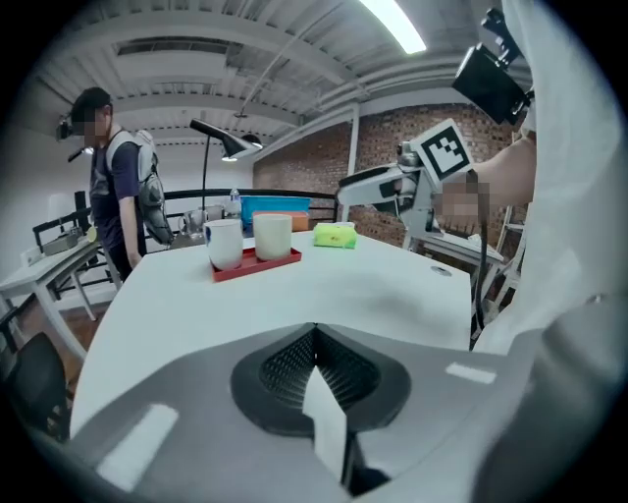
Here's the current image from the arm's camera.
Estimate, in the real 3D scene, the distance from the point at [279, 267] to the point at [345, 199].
I'd say 20.9 centimetres.
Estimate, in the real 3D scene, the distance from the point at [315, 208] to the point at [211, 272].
I'd say 233.8 centimetres.
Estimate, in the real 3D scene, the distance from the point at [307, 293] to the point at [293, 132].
I'd say 426.2 centimetres.
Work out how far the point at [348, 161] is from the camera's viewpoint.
Roughly 236.3 centimetres.
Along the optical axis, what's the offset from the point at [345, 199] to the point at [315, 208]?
228.6 centimetres more distance.
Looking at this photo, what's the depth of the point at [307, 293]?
Roughly 24.6 centimetres from the viewpoint.
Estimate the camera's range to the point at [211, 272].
About 27.3 centimetres from the camera.
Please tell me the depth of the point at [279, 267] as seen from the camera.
32.2 centimetres, roughly.
